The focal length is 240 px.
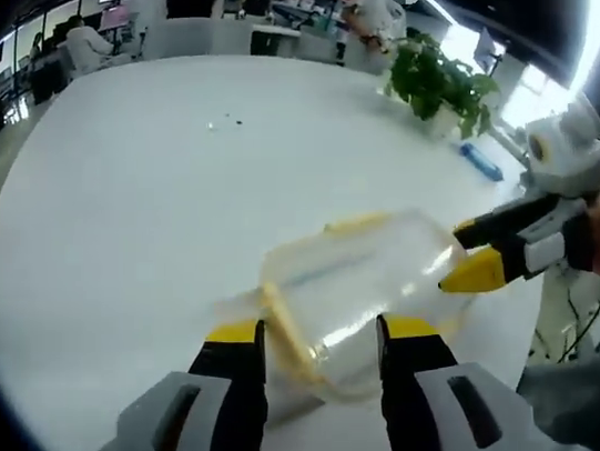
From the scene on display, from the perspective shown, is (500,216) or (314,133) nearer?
(500,216)

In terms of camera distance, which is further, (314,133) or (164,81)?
(164,81)

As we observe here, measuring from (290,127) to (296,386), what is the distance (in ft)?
1.268

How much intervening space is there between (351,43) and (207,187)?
1.442 metres

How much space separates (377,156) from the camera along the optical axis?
0.407 metres

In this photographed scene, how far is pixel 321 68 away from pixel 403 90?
429mm

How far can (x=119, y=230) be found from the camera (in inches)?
7.55

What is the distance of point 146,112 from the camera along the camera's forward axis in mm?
335

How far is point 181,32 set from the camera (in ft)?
1.834

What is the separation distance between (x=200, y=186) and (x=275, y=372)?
0.695 feet

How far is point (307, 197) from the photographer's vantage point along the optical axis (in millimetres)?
288

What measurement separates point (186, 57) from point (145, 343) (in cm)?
90.6

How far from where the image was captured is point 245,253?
0.715 feet

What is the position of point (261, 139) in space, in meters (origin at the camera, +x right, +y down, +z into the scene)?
(-0.063, -0.134, 0.349)

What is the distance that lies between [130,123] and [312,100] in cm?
41.5

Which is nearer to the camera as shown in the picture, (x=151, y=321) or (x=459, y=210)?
(x=151, y=321)

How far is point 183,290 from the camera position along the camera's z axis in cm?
17.7

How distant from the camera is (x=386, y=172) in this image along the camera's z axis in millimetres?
376

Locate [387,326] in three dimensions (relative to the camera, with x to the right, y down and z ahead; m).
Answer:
(0.040, 0.048, 0.098)

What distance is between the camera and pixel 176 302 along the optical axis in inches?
6.65

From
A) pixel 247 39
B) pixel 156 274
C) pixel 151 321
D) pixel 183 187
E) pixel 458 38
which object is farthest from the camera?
pixel 458 38

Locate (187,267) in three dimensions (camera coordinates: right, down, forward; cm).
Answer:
(-10.1, 3.8, 19.3)

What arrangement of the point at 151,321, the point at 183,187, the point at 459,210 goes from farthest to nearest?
1. the point at 459,210
2. the point at 183,187
3. the point at 151,321
